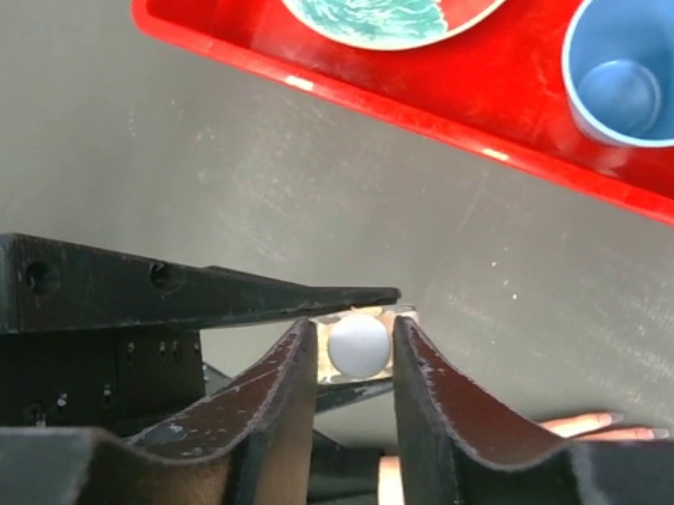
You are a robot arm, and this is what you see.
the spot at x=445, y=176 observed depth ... 0.42m.
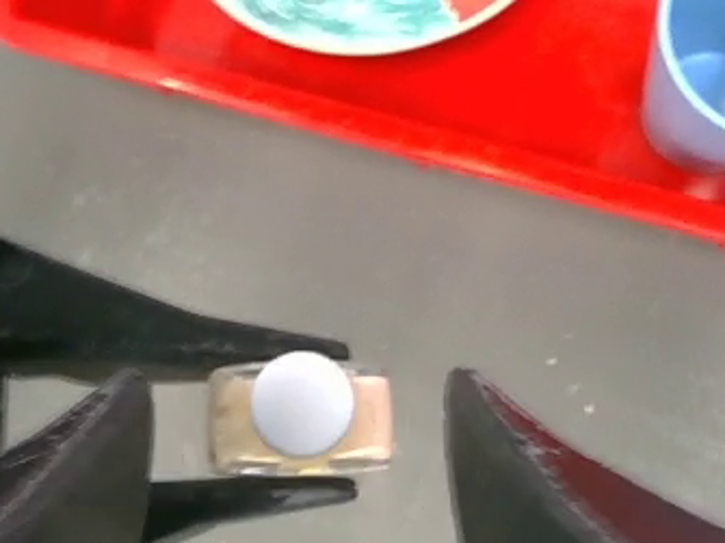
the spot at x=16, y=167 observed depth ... 0.48m.
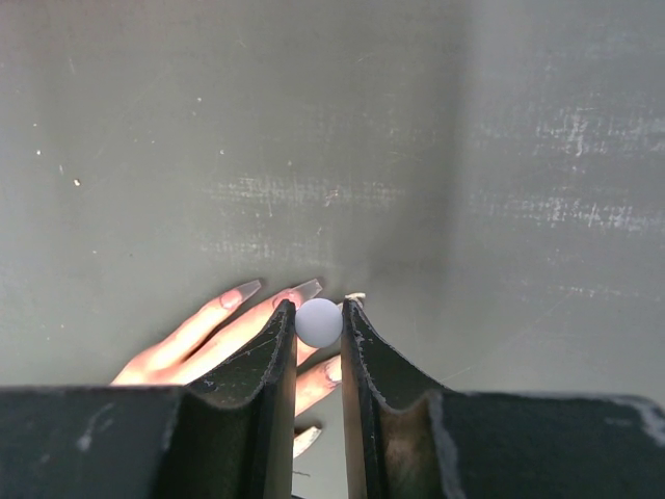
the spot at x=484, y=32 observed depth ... 0.13m.
